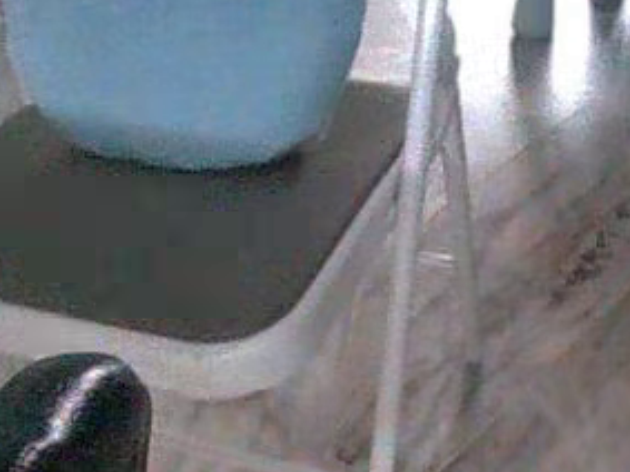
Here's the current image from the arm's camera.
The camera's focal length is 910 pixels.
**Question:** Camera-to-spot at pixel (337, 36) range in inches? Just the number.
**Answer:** 25.1

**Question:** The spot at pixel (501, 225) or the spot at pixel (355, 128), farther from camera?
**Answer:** spot at pixel (501, 225)

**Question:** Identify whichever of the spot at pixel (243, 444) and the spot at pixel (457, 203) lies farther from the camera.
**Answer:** spot at pixel (243, 444)

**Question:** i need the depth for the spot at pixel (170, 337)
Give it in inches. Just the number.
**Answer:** 21.8

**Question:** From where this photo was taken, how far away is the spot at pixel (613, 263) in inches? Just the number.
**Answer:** 43.6

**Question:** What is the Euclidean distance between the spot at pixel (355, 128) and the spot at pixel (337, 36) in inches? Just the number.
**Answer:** 3.9

